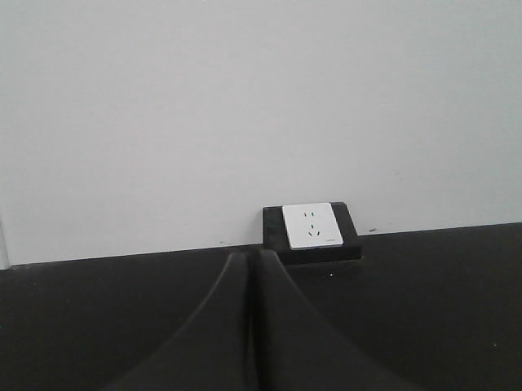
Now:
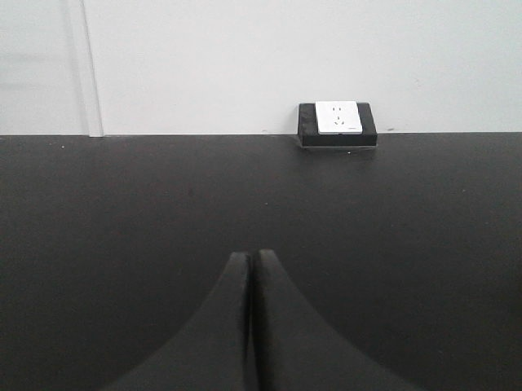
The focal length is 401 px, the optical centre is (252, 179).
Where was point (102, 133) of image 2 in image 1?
[7, 264]
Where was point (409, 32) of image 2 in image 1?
[383, 120]
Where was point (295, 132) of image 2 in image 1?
[261, 241]
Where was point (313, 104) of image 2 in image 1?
[280, 209]
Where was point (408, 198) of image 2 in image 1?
[432, 372]
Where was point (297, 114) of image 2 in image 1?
[261, 220]
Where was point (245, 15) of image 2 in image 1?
[189, 111]
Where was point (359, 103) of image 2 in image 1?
[333, 204]
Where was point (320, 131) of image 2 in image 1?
[293, 246]
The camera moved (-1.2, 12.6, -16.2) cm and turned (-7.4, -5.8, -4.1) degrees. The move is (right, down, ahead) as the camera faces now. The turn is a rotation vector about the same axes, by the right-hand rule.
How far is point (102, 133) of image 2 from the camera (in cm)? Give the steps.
Same point in image 1: (7, 264)
Lens distortion: small
Without the rotation = (7, 264) rotated by (7.4, 5.8, 4.1) degrees = (60, 193)
Parallax in y = 193 − 133 = 60 px
Pixels from centre = 193 − 179 = 14 px
Depth = (focal length × move down − pixels from centre × move ahead) ÷ parallax = (401 × 12.6 − 14 × (-16.2)) ÷ 60 = (5052.6 − (-226.8)) ÷ 60 = 5279.4 ÷ 60 = 88.0 cm
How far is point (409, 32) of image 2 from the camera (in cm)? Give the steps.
Same point in image 1: (383, 120)
Lens distortion: small
Without the rotation = (383, 120) rotated by (7.4, 5.8, 4.1) degrees = (440, 74)
Parallax in y = 74 − 32 = 42 px
Pixels from centre = 74 − 179 = -105 px
Depth = (focal length × move down − pixels from centre × move ahead) ÷ parallax = (401 × 12.6 − (-105) × (-16.2)) ÷ 42 = (5052.6 − 1701) ÷ 42 = 3351.6 ÷ 42 = 79.8 cm
